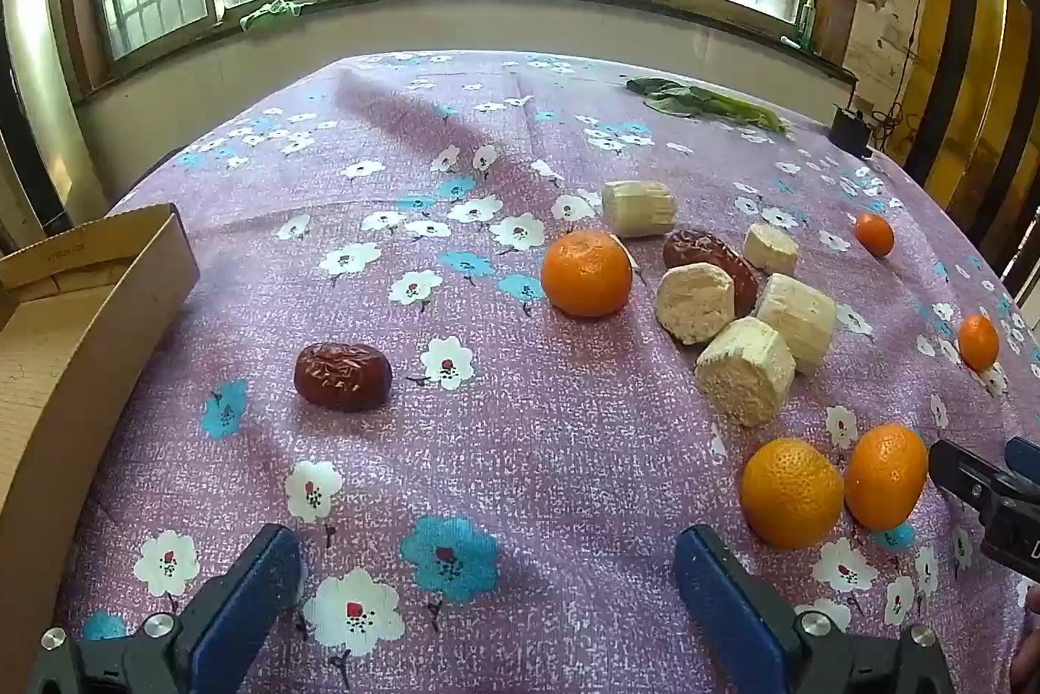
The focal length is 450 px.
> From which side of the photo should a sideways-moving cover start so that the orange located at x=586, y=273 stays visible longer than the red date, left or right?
left
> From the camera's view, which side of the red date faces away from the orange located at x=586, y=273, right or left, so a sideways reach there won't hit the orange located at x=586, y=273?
left
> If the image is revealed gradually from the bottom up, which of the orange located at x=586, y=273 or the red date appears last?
the orange
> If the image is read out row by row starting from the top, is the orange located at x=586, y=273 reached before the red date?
yes
